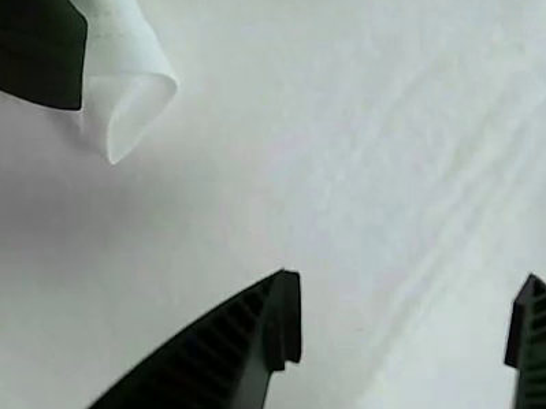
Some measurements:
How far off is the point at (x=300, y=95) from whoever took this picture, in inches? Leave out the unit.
7.7
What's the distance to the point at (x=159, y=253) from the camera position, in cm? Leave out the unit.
21.9
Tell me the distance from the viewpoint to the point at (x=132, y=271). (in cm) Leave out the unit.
22.2
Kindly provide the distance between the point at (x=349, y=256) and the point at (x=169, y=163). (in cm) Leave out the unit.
6.9
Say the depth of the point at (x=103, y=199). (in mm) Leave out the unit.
214
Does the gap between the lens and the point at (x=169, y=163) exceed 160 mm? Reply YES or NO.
YES
